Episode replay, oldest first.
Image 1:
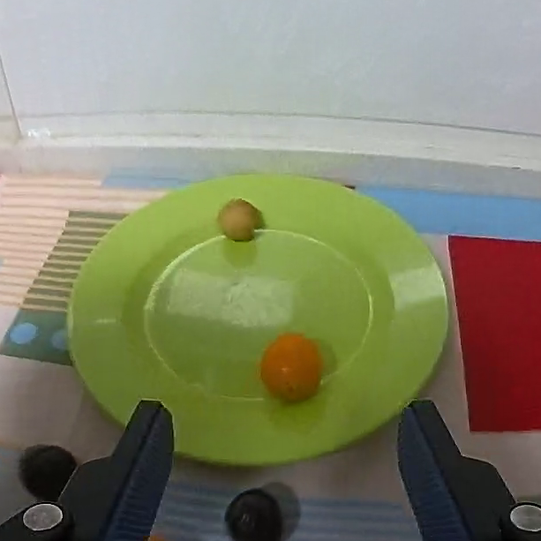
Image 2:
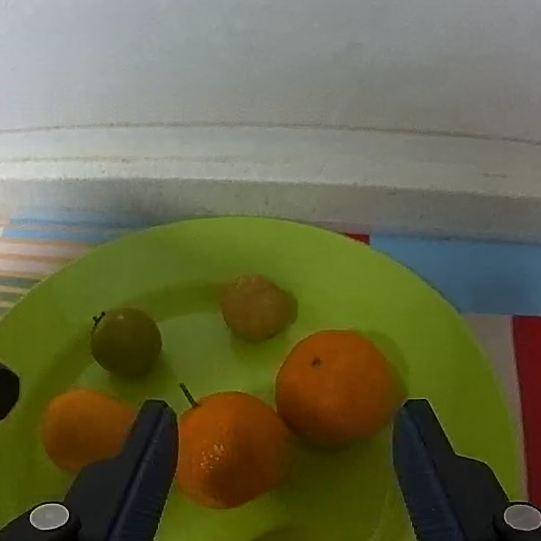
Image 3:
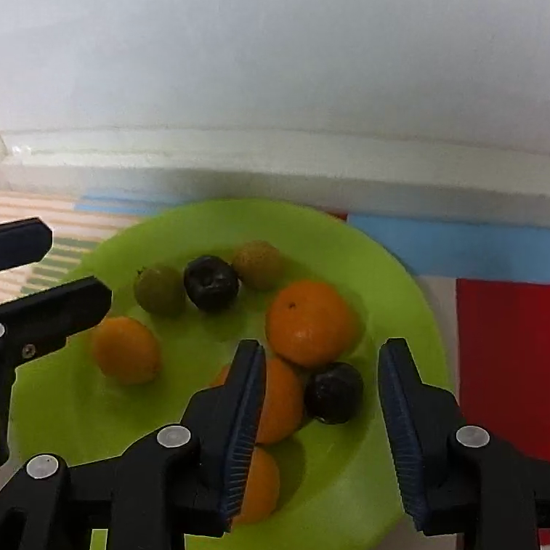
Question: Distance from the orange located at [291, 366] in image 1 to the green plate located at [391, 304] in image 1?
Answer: 0.080 meters

